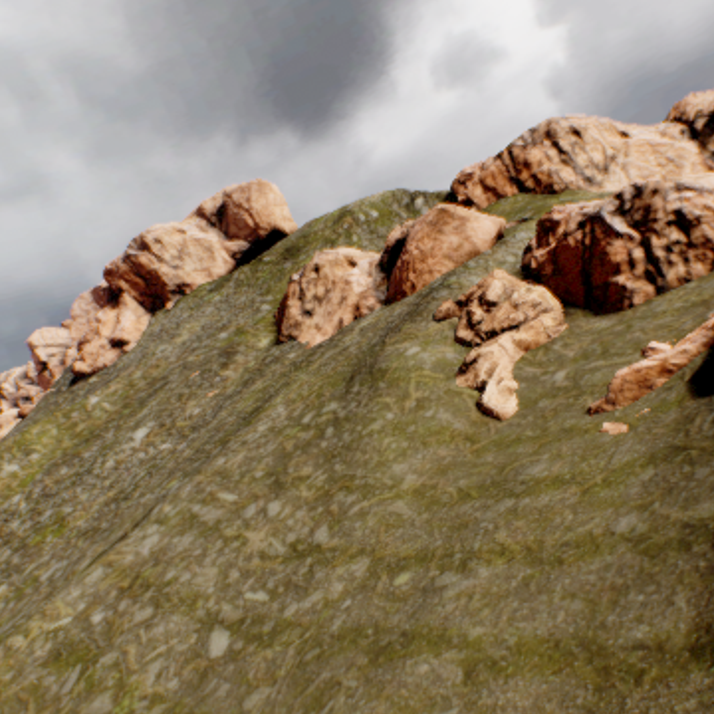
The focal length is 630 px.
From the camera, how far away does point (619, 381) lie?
20.5 meters

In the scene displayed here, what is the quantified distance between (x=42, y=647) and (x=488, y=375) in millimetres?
20334

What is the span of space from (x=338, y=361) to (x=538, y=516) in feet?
74.7

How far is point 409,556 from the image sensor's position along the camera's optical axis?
18541 millimetres

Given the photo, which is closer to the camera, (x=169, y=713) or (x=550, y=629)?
(x=550, y=629)

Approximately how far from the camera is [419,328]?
3401 cm

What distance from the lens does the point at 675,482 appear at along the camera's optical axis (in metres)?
13.9

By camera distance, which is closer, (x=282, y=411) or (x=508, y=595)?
(x=508, y=595)

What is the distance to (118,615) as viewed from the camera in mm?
24378

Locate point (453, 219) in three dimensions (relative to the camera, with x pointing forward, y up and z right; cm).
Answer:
(4286, 924, 662)

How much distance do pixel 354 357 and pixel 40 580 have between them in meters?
21.0

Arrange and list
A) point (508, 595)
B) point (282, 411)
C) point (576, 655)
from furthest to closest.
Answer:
1. point (282, 411)
2. point (508, 595)
3. point (576, 655)

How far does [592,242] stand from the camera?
3188 centimetres

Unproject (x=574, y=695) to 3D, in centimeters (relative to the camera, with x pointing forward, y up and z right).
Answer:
(1021, -572, 367)

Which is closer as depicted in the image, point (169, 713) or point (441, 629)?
point (441, 629)

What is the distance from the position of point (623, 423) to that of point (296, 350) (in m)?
33.4

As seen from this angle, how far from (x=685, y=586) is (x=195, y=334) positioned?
211ft

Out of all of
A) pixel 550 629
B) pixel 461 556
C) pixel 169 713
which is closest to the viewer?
pixel 550 629

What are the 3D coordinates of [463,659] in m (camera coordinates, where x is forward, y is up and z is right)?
(12.71, -6.25, 2.21)

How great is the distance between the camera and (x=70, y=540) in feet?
129

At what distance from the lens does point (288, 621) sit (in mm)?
18824

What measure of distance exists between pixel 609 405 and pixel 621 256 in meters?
12.5

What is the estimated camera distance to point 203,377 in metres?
55.1
